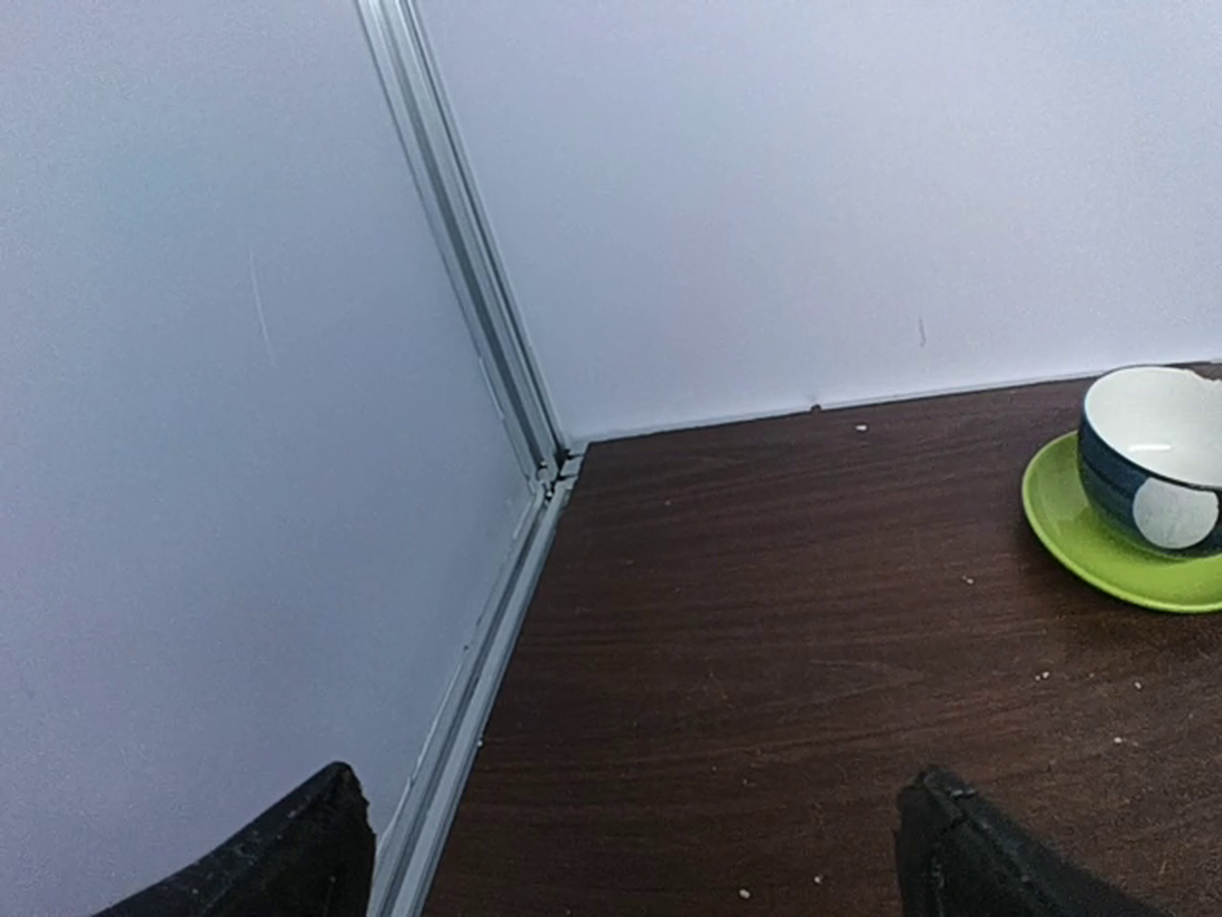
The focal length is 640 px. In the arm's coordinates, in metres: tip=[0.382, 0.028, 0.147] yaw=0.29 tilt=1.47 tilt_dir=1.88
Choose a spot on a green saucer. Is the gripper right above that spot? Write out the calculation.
Green saucer: at (1152, 581)
Where the gripper would land: below the picture
Offset right in the picture ≈ 0.224 m
Offset up in the picture ≈ 0.123 m
Picture right, in the arm's axes = (cos(yaw), sin(yaw)) = (cos(0.29), sin(0.29)) = (0.958, 0.286)
Picture up, in the arm's axes = (-sin(yaw), cos(yaw)) = (-0.286, 0.958)
Move = offset right · picture right + offset up · picture up = 0.224 · (0.958, 0.286) + 0.123 · (-0.286, 0.958) = (0.179, 0.182) m
Goal = tip + move = (0.382, 0.028) + (0.179, 0.182) = (0.561, 0.210) m
Distance to move = √(0.179² + 0.182²) = 0.255 m
Lined up (within 0.02 m)? 0.255 ≥ 0.02, so no
